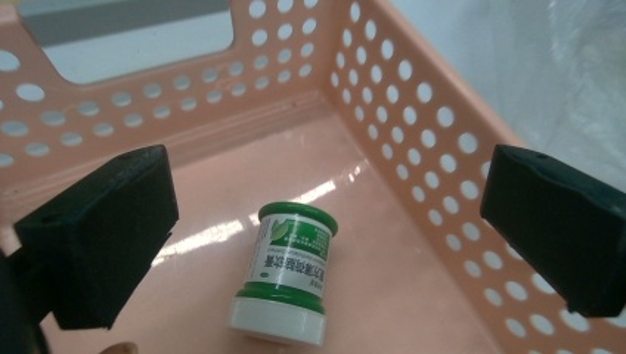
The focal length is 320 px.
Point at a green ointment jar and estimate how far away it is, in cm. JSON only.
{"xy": [276, 313], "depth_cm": 11.9}
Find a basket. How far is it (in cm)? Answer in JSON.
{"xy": [349, 129], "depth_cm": 21.0}
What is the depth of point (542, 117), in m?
0.238
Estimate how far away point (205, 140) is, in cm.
19.4
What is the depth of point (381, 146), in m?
0.187
